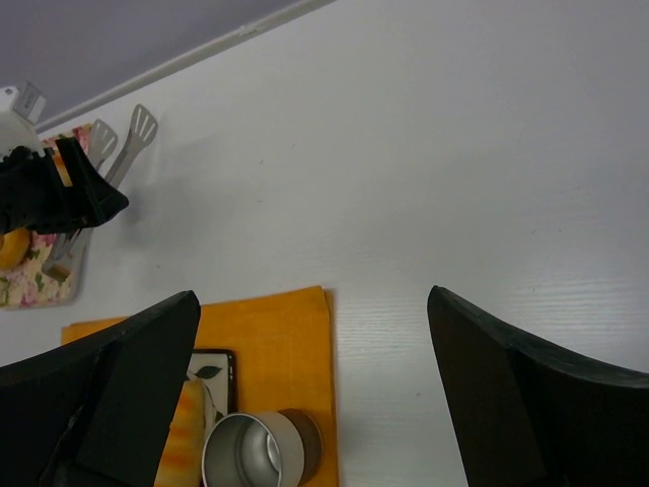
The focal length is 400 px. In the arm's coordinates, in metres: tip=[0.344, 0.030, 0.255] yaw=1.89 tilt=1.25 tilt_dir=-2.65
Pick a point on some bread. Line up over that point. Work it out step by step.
Bread: at (178, 471)
Spot straight below the gripper: (443, 346)
Error right in the image ≈ -0.254 m
Error up in the image ≈ -0.108 m
Image right, in the arm's axes = (cos(yaw), sin(yaw)) = (cos(1.89), sin(1.89)) = (-0.314, 0.949)
Image up, in the arm's axes = (-sin(yaw), cos(yaw)) = (-0.949, -0.314)
Move = error right × image right + error up × image up = -0.254 × (-0.314, 0.949) + (-0.108) × (-0.949, -0.314) = (0.182, -0.207) m
Target = tip + move = (0.344, 0.030) + (0.182, -0.207) = (0.526, -0.177) m
Length of the move = √(0.182² + (-0.207)²) = 0.276 m
Lined up before moving (within 0.02 m)? 0.276 ≥ 0.02, so no
